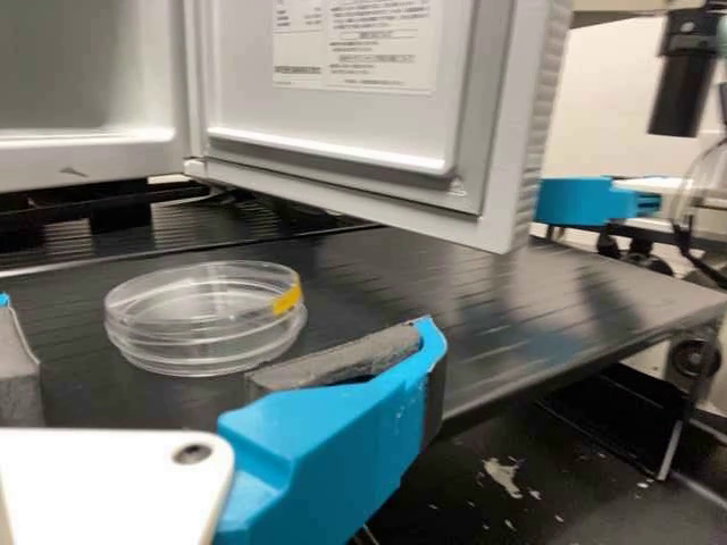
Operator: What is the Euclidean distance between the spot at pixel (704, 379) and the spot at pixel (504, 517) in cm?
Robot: Close to 18.8 cm.
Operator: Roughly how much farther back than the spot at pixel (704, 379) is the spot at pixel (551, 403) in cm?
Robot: 8.3 cm.
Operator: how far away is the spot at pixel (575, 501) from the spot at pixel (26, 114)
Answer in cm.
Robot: Around 65.2 cm.
